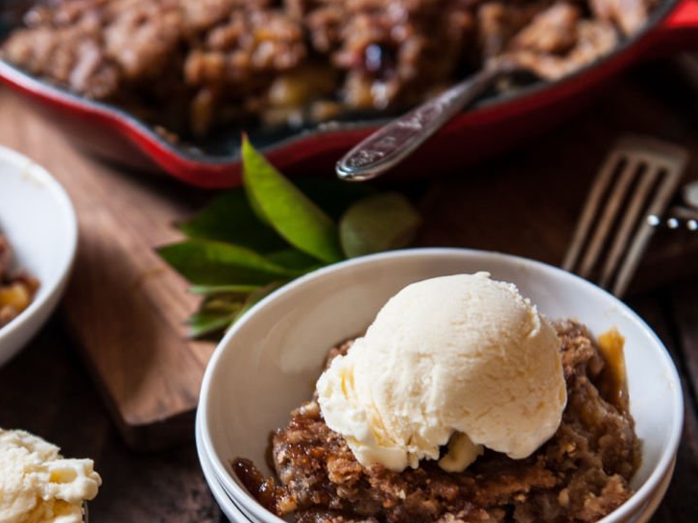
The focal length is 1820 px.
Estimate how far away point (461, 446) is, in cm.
46.7
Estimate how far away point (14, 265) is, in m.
0.59
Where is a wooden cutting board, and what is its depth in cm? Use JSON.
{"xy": [108, 264], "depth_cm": 59.9}
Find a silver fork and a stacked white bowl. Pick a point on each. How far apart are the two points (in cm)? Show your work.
Silver fork: pixel (624, 211), depth ≈ 59.2 cm
Stacked white bowl: pixel (289, 381), depth ≈ 52.2 cm
Offset in the image plane ≈ 12.3 cm
Depth offset = 59.2 - 52.2 = 7.0 cm
Distance = √(offset in the image plane² + depth offset²) = √(12.3² + 7.0²) = 14.2 cm
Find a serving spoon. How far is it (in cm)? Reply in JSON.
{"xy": [425, 120], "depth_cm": 55.2}
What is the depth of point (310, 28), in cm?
64.0
